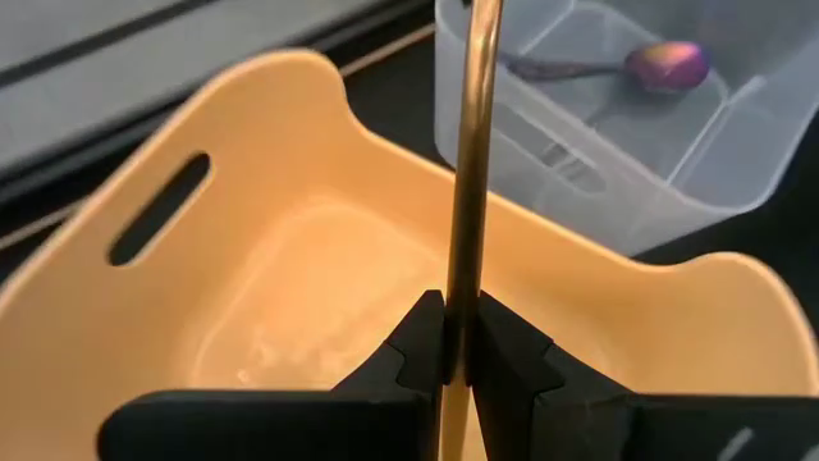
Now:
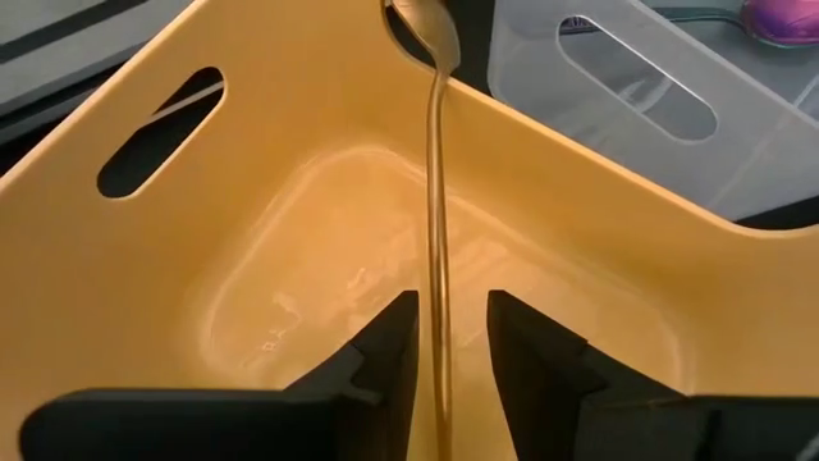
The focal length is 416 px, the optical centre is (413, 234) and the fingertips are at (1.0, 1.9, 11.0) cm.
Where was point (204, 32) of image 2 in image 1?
[198, 126]
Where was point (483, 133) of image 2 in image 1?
[431, 192]
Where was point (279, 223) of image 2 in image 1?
[259, 273]
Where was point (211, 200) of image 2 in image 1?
[199, 258]
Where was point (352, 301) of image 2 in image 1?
[324, 340]
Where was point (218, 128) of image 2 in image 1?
[208, 200]
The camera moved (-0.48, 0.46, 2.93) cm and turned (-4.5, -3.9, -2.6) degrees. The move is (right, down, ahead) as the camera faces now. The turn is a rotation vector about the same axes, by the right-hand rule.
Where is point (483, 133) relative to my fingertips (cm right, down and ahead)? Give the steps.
Same point in image 1: (431, 192)
Lens distortion: small
With the camera's turn undone = (431, 192) rotated by (4.5, 3.9, 2.6) degrees = (463, 160)
Disparity in y = 160 − 133 = 27 px
Pixels from centre = 160 − 234 = -74 px
Depth = (focal length × move down − pixels from centre × move ahead) ÷ disparity = (416 × 0.46 − (-74) × 2.93) ÷ 27 = (191.36 − (-216.82)) ÷ 27 = 408.18 ÷ 27 = 15.1 cm
Right of the camera = (x − centre x) × depth ÷ focal length = (483 − 413) × 15.1 ÷ 416 = 2.5 cm
Down from the camera = (y − centre y) × depth ÷ focal length = (133 − 234) × 15.1 ÷ 416 = -3.7 cm
From the fingertips = (right, down, depth) − fingertips = (2.5, -3.7, 15.1) − (1.0, 1.9, 11.0) = (1.5, -5.6, 4.1) cm
Would closing now pinch that exact spot? no
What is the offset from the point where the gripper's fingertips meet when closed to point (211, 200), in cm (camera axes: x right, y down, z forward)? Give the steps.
Same point in image 1: (199, 258)
Lens distortion: small
With the camera's turn undone = (199, 258) rotated by (4.5, 3.9, 2.6) degrees = (234, 216)
Disparity in x = 234 − 211 = 23 px
Pixels from centre = 234 − 413 = -179 px
Depth = (focal length × move right − pixels from centre × move ahead) ÷ disparity = (416 × (-0.48) − (-179) × 2.93) ÷ 23 = (-199.68 − (-524.47)) ÷ 23 = 324.79 ÷ 23 = 14.1 cm
Right of the camera = (x − centre x) × depth ÷ focal length = (211 − 413) × 14.1 ÷ 416 = -6.8 cm
Down from the camera = (y − centre y) × depth ÷ focal length = (200 − 234) × 14.1 ÷ 416 = -1.2 cm
From the fingertips = (right, down, depth) − fingertips = (-6.8, -1.2, 14.1) − (1.0, 1.9, 11.0) = (-7.8, -3.1, 3.1) cm
Would closing now pinch that exact spot? no
